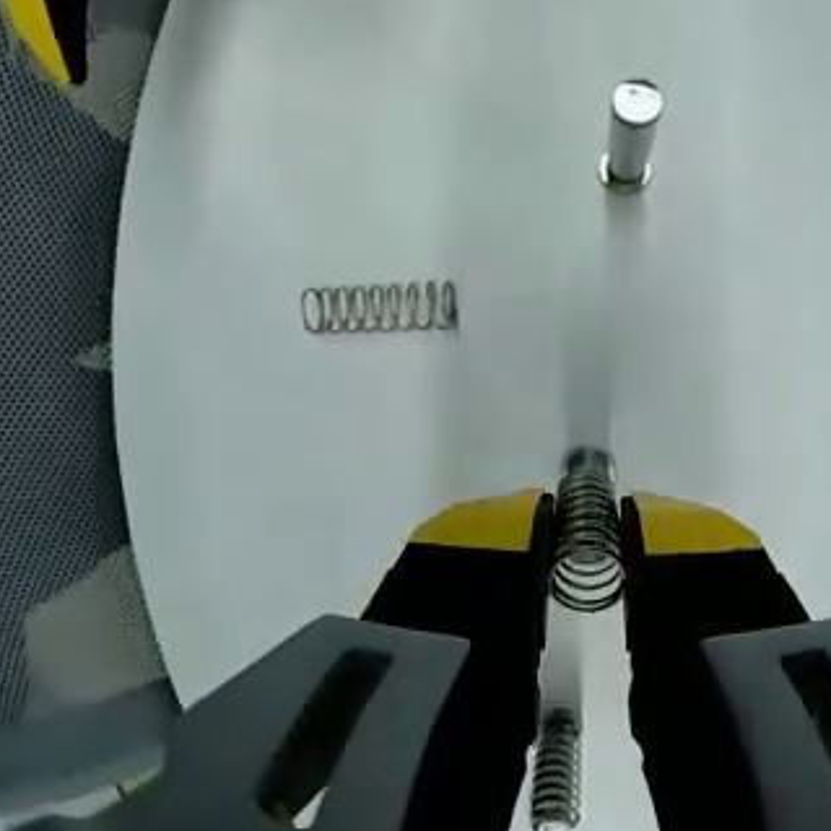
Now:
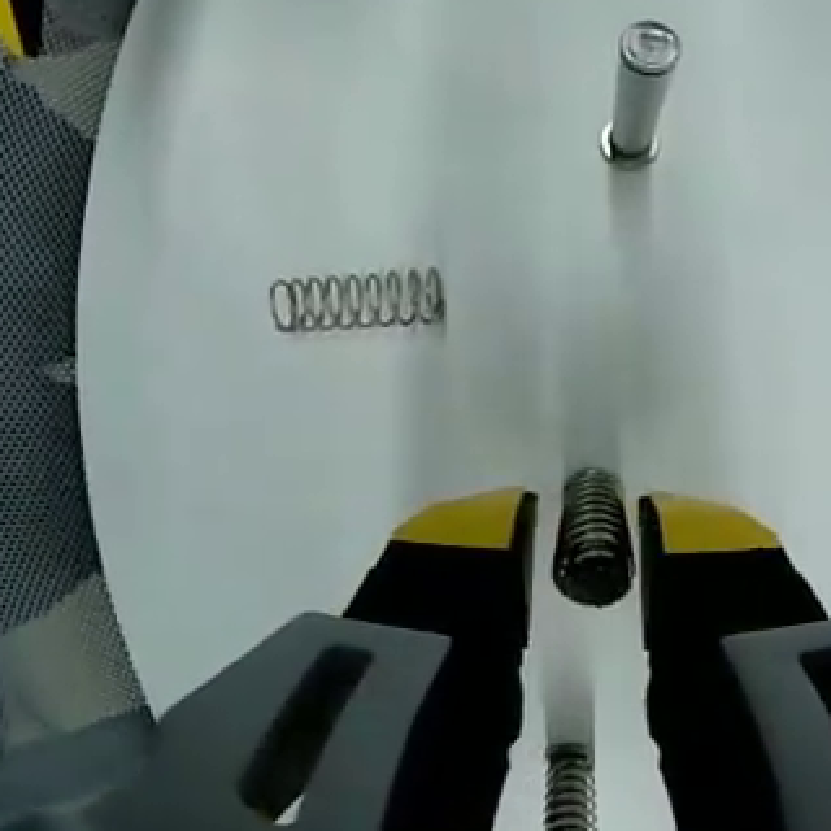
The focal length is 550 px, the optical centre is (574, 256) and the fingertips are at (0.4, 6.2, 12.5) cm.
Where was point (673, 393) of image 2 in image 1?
[671, 399]
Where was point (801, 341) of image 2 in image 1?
[786, 355]
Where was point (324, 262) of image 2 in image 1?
[351, 270]
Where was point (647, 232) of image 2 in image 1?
[644, 249]
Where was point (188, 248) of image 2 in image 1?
[222, 254]
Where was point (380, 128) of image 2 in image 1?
[400, 147]
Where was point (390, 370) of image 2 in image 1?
[411, 371]
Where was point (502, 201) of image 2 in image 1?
[511, 219]
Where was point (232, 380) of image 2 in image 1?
[264, 377]
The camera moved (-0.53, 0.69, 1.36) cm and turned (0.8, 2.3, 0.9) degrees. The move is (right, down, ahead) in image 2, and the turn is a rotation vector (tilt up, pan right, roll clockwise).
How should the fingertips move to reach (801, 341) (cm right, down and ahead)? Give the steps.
Match in image 1: (786, 355)
Lens distortion: large, but it has little effect on this depth
Corrected for the turn = (786, 355) rotated by (-0.8, -2.3, -0.9) degrees = (763, 358)
Disparity in x = 763 - 801 = -38 px
Pixels from centre = 763 - 574 = 189 px
Depth = (focal length * move right - pixels from centre * move ahead) / disparity = (550 * (-0.53) - 189 * 1.36) / (-38) = (-291.5 - 257.04) / (-38) = -548.54 / (-38) = 14.4 cm
Right of the camera: about 6.4 cm
Down from the camera: about 2.4 cm
From the fingertips = (right, down, depth) - fingertips = (6.4, 2.4, 14.4) - (0.4, 6.2, 12.5) = (6.0, -3.8, 1.9) cm
Would the fingertips close on that exact spot? no
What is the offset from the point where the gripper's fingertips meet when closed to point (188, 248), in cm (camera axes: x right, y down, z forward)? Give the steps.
Match in image 1: (222, 254)
Lens distortion: too large to triangulate
Depth: about 15.7 cm
Right of the camera: about -13.4 cm
Down from the camera: about -0.3 cm
From the fingertips = (right, down, depth) - fingertips = (-13.4, -0.3, 15.7) - (0.4, 6.2, 12.5) = (-13.8, -6.5, 3.2) cm
Would the fingertips close on that exact spot? no
